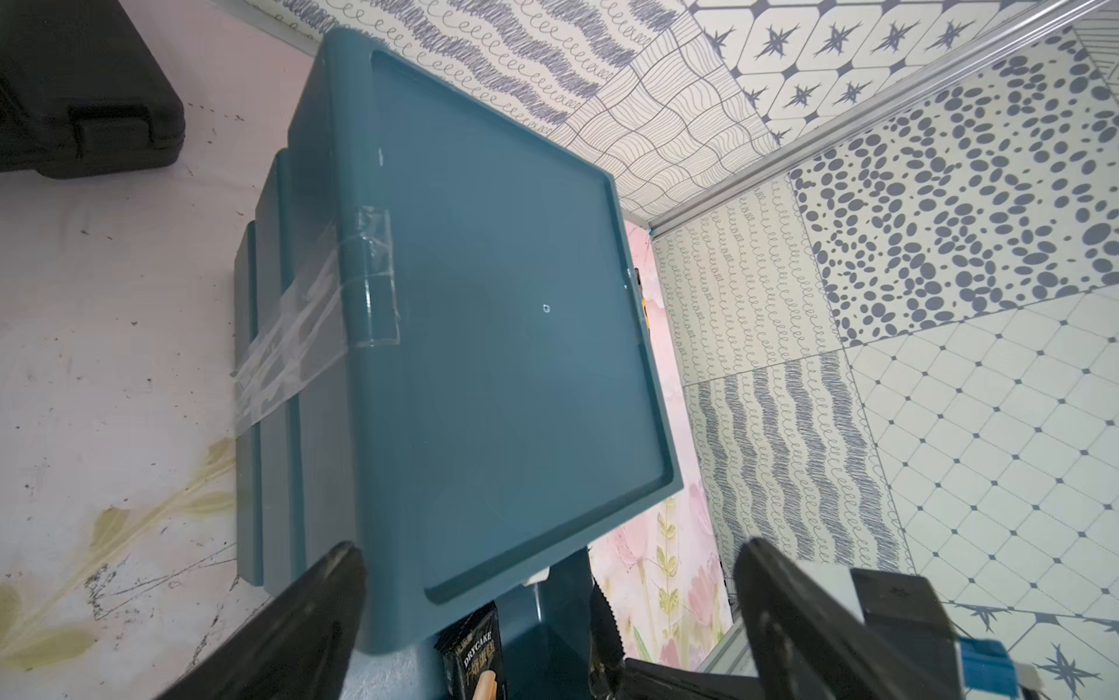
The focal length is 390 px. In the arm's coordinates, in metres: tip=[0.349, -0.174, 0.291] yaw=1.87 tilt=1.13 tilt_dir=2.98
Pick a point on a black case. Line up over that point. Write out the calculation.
Black case: pixel (91, 108)
Spot straight below the gripper: (445, 561)
Gap right in the image ≈ -0.165 m
Gap up in the image ≈ 0.208 m
Image right, in the arm's axes = (cos(yaw), sin(yaw)) = (cos(1.87), sin(1.87)) = (-0.295, 0.956)
Image up, in the arm's axes = (-sin(yaw), cos(yaw)) = (-0.956, -0.295)
Move = gap right × image right + gap up × image up = -0.165 × (-0.295, 0.956) + 0.208 × (-0.956, -0.295) = (-0.150, -0.219) m
New position = tip + move = (0.349, -0.174) + (-0.150, -0.219) = (0.199, -0.393) m
Length of the move = √((-0.150)² + (-0.219)²) = 0.265 m
Lined up before moving (within 0.02 m)? 0.265 ≥ 0.02, so no
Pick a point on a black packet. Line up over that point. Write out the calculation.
Black packet: pixel (468, 645)
Spot straight below the gripper: (445, 561)
Gap right in the image ≈ 0.095 m
Gap up in the image ≈ -0.045 m
Image right, in the arm's axes = (cos(yaw), sin(yaw)) = (cos(1.87), sin(1.87)) = (-0.295, 0.956)
Image up, in the arm's axes = (-sin(yaw), cos(yaw)) = (-0.956, -0.295)
Move = gap right × image right + gap up × image up = 0.095 × (-0.295, 0.956) + (-0.045) × (-0.956, -0.295) = (0.015, 0.104) m
New position = tip + move = (0.349, -0.174) + (0.015, 0.104) = (0.364, -0.070) m
Length of the move = √(0.015² + 0.104²) = 0.105 m
Lined up before moving (within 0.02 m)? 0.105 ≥ 0.02, so no
